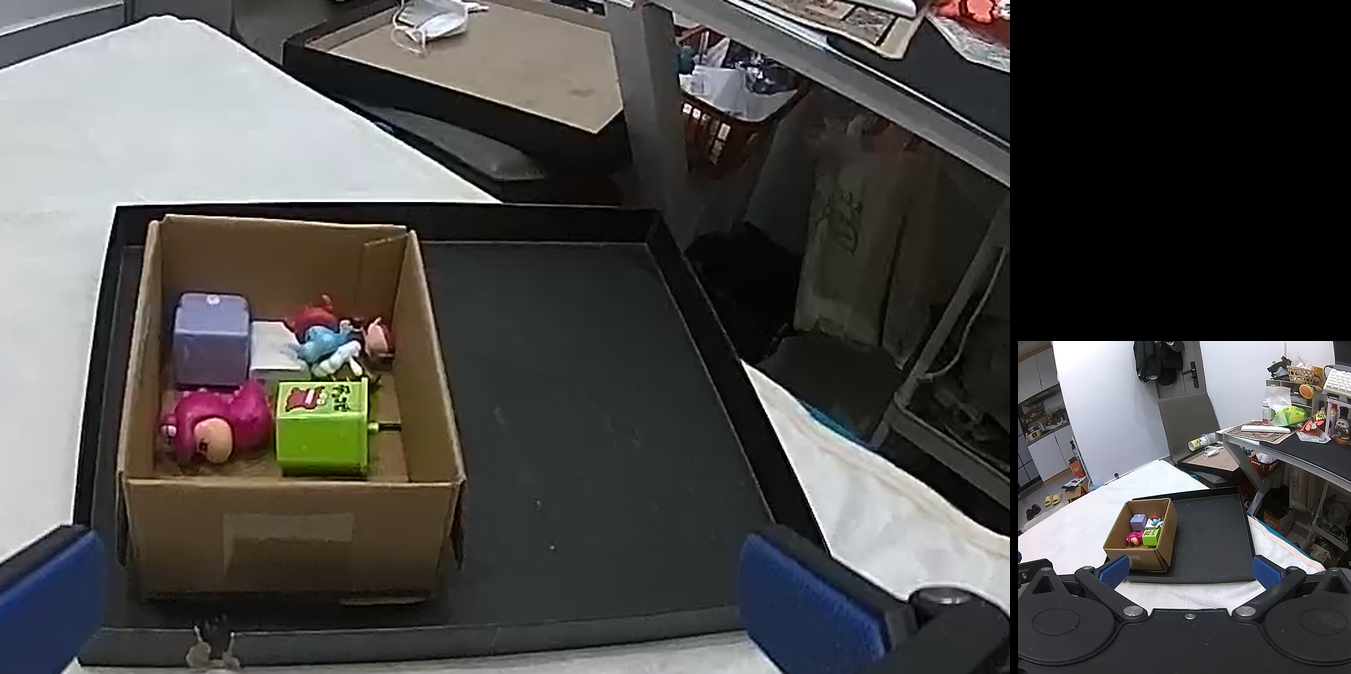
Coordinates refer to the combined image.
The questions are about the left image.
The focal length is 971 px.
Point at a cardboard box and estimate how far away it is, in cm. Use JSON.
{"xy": [293, 542], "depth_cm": 43.3}
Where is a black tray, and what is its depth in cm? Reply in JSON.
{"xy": [594, 425], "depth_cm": 61.5}
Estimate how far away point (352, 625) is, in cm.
47.1
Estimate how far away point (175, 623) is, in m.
0.449
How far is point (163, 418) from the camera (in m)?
0.518
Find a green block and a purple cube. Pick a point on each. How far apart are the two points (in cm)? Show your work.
Green block: pixel (322, 425), depth ≈ 51.1 cm
Purple cube: pixel (215, 337), depth ≈ 54.5 cm
Gap in the image plane ≈ 7.9 cm
Depth gap = 54.5 - 51.1 = 3.4 cm
Distance = √(gap in the image plane² + depth gap²) = √(7.9² + 3.4²) = 8.6 cm
